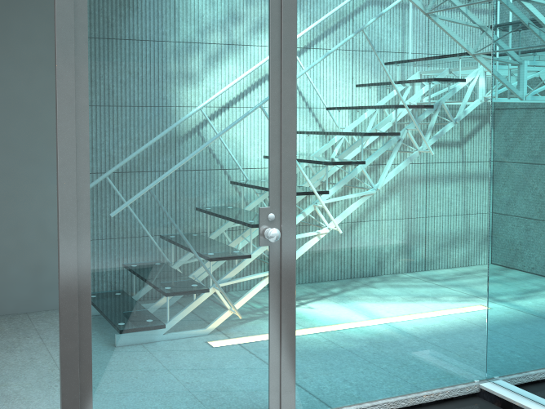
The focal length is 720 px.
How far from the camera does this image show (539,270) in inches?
114

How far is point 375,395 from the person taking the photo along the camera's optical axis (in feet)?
9.70

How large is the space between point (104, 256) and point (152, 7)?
849mm

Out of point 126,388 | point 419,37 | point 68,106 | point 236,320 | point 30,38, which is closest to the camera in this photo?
point 68,106

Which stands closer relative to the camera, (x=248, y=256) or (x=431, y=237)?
(x=248, y=256)

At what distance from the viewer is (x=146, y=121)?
2.42 meters

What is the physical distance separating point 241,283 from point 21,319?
78.2 inches

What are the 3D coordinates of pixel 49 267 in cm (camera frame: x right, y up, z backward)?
(-132, -37, -427)

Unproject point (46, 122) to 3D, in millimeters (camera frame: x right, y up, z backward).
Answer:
(-1326, 477, -4170)

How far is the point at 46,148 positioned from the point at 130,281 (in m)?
2.01

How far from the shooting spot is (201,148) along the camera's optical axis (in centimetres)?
252

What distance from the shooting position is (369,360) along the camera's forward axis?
9.60 ft

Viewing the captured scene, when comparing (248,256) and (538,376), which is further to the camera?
(538,376)

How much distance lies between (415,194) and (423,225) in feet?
0.44

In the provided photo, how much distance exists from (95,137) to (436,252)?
1485 mm

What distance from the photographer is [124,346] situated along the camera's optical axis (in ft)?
8.09

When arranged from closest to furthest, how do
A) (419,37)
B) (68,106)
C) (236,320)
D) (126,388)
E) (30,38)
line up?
(68,106) < (126,388) < (236,320) < (419,37) < (30,38)

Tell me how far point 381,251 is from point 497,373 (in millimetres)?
784

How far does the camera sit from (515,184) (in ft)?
9.79

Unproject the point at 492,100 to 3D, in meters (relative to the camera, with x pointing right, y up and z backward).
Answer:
(0.93, 0.44, -3.07)

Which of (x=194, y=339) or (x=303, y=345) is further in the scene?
(x=303, y=345)

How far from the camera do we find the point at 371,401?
295cm

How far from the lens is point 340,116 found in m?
2.75
